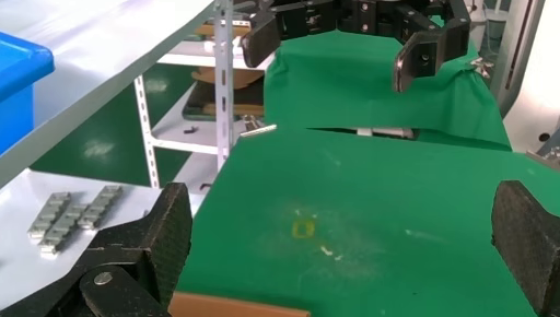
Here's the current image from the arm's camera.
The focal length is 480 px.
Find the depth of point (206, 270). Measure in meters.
0.619 meters
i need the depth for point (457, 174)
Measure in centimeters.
80.6 centimeters
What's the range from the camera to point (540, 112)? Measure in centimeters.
185.3 centimeters
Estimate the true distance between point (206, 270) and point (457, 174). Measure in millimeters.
459 millimeters
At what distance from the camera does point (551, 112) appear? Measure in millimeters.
1837 millimeters
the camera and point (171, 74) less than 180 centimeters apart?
nope
